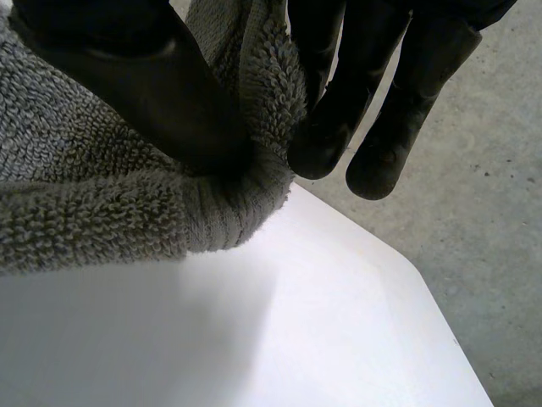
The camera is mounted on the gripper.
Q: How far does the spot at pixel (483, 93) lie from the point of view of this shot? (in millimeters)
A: 557 millimeters.
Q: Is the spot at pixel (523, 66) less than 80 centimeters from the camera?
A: yep
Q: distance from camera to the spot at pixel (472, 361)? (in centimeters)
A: Maybe 71.4 centimeters.
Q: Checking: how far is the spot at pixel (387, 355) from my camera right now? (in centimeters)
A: Approximately 30.0 centimeters.
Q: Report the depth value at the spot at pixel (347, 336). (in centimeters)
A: Estimated at 28.7 centimeters.
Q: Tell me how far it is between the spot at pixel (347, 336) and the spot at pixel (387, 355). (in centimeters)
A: Somewhere around 4.8 centimeters.
